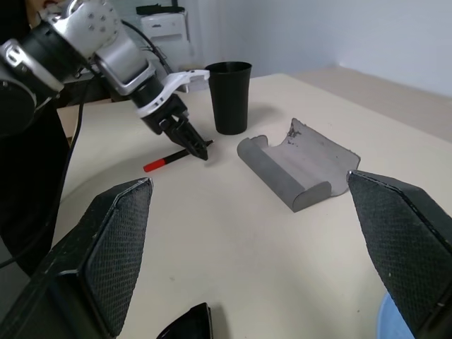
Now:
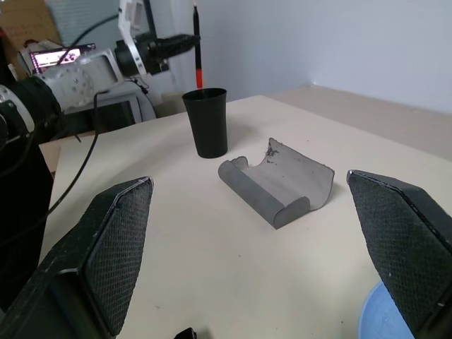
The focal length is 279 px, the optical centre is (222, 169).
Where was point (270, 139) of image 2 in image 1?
[293, 119]
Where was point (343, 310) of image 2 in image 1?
[360, 300]
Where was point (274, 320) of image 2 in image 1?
[289, 303]
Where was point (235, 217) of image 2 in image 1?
[253, 197]
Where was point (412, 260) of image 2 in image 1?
on the gripper
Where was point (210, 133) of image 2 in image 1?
[231, 109]
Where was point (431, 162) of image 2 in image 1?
out of view
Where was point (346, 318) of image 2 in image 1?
[363, 308]
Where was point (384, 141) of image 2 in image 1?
[413, 130]
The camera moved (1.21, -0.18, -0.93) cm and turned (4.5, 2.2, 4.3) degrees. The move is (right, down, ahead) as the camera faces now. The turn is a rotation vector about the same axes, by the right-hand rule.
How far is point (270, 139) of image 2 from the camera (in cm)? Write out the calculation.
In image 1: (293, 119)
Lens distortion: small
Corrected for the turn = (293, 119) rotated by (-4.5, -2.2, -4.3) degrees = (278, 137)
Disparity in x = 278 - 270 = 8 px, too small to triangulate
Depth by eye ≈ 47.3 cm
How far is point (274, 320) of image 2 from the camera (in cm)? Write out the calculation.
In image 1: (289, 303)
Lens distortion: small
Corrected for the turn = (289, 303) rotated by (-4.5, -2.2, -4.3) degrees = (291, 324)
Disparity in x = 291 - 274 = 17 px
Pixels from centre = 291 - 222 = 69 px
Depth = (focal length * move right - pixels from centre * move ahead) / disparity = (279 * 1.21 - 69 * (-0.93)) / 17 = (337.59 - (-64.17)) / 17 = 401.76 / 17 = 23.6 cm
